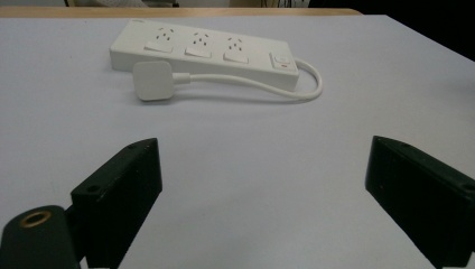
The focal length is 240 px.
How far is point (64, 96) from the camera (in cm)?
23.1
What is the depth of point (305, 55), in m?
0.381
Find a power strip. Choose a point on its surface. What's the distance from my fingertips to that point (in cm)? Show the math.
Where the fingertips would meet: pixel (258, 150), depth ~ 11.4 cm
Power strip: pixel (199, 50), depth ~ 28.1 cm
Forward = object depth - fingertip depth = 28.1 - 11.4 = 16.7 cm
Right of the fingertips ~ -5.3 cm
Down from the fingertips ~ -10.4 cm
Total distance = sqrt(forward**2 + right**2 + down**2) = sqrt(16.7**2 + (-5.3)**2 + (-10.4)**2) = 20.4 cm
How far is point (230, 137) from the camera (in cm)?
23.2
